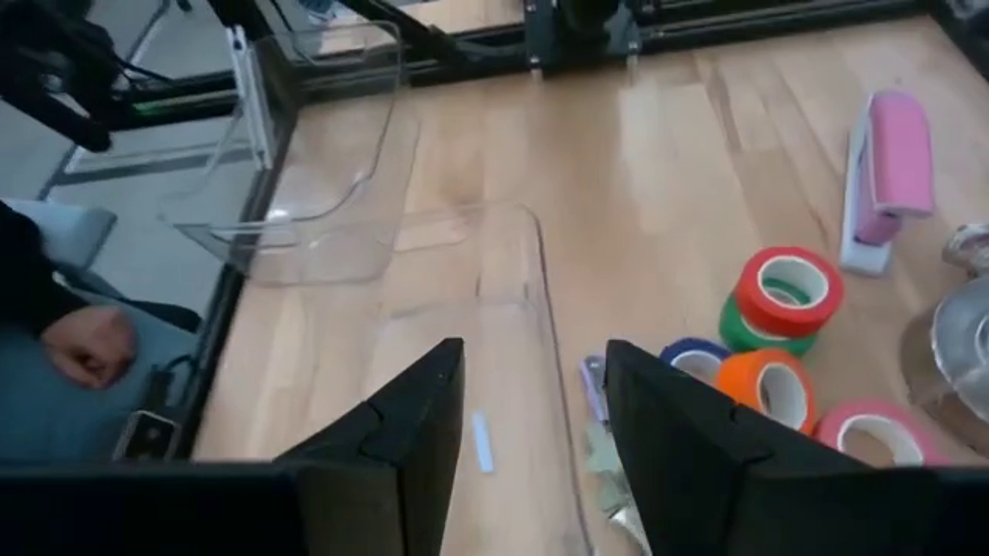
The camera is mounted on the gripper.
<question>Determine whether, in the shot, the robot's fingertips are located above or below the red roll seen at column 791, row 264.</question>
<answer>below</answer>
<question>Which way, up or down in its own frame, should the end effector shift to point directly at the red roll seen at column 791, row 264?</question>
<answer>down</answer>
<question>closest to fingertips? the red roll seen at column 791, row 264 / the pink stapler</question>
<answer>the red roll</answer>
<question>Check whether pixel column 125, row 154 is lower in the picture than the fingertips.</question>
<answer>no</answer>
